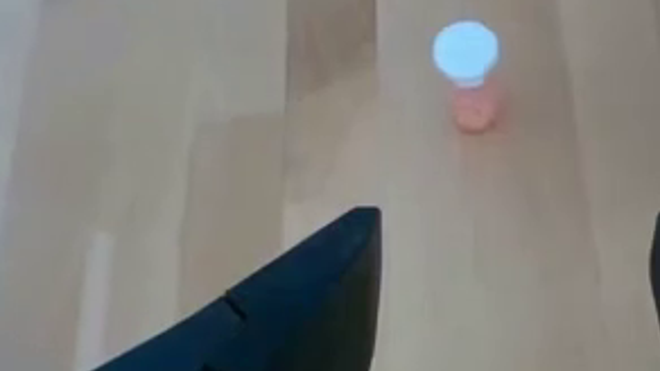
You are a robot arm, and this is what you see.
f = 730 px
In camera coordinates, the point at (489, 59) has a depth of 28.2 cm.
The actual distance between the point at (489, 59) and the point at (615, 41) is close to 9.5 cm.
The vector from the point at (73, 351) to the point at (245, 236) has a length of 9.0 cm.
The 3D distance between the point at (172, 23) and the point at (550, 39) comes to 20.0 cm.
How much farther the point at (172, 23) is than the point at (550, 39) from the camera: 5.8 cm.
